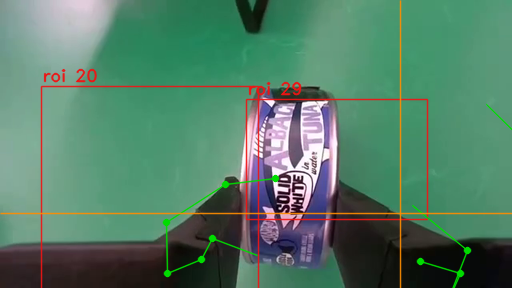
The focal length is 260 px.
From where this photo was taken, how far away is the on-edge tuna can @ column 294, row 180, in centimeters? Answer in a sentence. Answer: The range from the camera to the on-edge tuna can @ column 294, row 180 is 9cm.
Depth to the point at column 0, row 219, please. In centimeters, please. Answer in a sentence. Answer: The camera's distance to the point at column 0, row 219 comes out to 21cm.
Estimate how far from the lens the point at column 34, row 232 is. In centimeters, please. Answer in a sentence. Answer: From the lens, the point at column 34, row 232 is about 20cm away.
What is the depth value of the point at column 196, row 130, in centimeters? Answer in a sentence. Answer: In this image, the depth of the point at column 196, row 130 is roughly 20cm.
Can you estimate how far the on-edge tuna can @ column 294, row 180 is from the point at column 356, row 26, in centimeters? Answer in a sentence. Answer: distance from the point at column 356, row 26 to the on-edge tuna can @ column 294, row 180 is roughly 15cm
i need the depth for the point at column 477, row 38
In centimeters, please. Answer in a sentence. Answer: From where the picture was taken, the point at column 477, row 38 is about 17cm away.
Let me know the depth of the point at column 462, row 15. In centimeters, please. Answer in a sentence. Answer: The camera depth at the point at column 462, row 15 is 18cm.
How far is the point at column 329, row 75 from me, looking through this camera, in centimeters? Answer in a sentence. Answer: Judging by eye, the point at column 329, row 75 is 19cm from the camera.
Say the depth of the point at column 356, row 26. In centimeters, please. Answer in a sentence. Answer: Judging by eye, the point at column 356, row 26 is 19cm from the camera.
